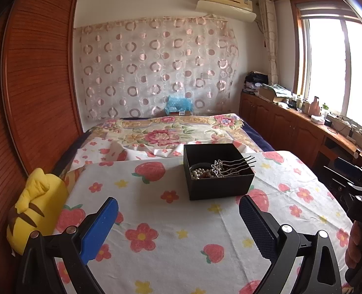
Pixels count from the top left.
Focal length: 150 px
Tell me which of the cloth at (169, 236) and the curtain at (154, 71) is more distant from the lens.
The curtain sits farther back.
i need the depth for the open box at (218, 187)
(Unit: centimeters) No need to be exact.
It's about 27 centimeters away.
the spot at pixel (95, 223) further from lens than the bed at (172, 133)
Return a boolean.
false
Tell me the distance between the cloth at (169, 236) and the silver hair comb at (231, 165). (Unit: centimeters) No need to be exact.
19 centimeters or so.
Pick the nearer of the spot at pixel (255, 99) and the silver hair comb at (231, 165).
the silver hair comb at (231, 165)
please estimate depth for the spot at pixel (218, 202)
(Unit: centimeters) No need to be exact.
Approximately 28 centimeters.
